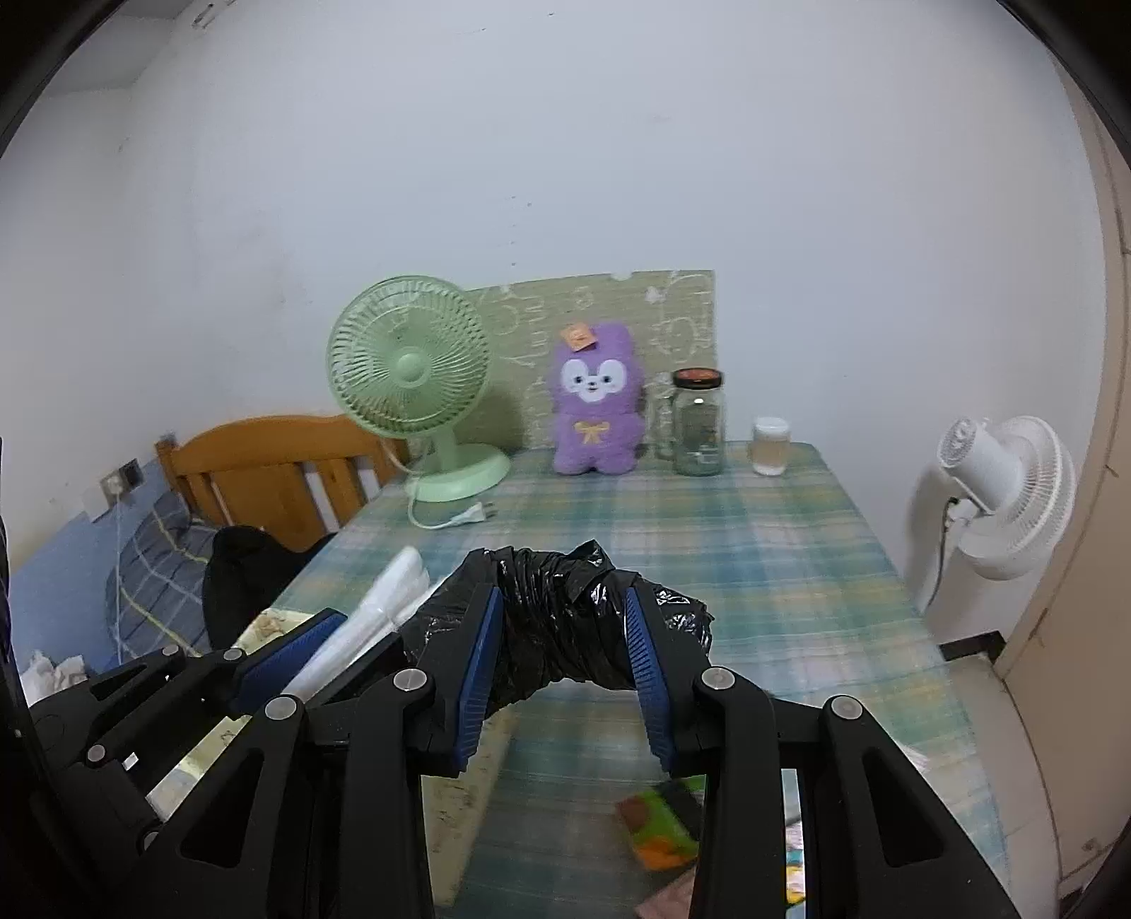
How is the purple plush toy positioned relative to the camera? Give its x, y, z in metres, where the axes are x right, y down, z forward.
(0.052, -0.079, 0.604)
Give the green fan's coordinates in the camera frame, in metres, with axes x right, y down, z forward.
(-0.183, -0.165, 0.486)
